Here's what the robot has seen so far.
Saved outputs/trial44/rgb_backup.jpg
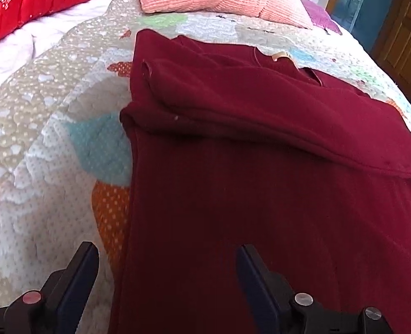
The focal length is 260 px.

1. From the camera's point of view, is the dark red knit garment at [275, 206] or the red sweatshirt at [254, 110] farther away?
The red sweatshirt
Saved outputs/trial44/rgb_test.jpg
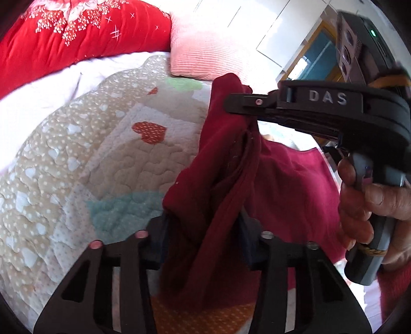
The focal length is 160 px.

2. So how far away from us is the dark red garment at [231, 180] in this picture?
Approx. 111mm
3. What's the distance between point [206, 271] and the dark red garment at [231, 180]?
Approx. 66mm
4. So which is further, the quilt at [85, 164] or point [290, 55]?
Point [290, 55]
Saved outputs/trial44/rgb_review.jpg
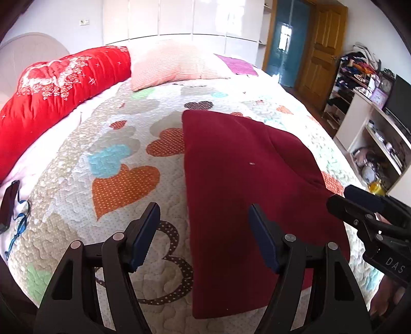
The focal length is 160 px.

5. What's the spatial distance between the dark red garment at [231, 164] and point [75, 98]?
Approx. 565mm
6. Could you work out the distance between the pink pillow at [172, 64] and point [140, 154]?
Approx. 390mm
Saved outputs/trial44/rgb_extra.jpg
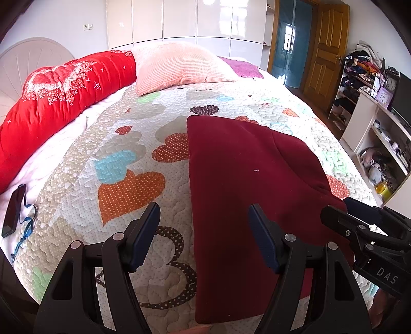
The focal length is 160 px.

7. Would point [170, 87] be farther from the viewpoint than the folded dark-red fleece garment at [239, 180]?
Yes
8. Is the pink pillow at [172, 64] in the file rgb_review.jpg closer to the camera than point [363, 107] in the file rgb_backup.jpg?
No
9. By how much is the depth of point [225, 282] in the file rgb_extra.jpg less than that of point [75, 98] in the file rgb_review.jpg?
272mm
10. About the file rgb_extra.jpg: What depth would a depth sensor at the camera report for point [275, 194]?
Approx. 146mm
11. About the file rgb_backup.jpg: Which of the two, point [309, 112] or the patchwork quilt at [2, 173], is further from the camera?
Point [309, 112]
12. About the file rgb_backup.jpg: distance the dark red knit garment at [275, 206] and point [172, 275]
Approx. 86mm
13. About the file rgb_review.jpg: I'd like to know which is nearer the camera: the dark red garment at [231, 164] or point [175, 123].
The dark red garment at [231, 164]
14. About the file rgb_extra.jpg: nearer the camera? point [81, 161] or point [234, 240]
Point [234, 240]
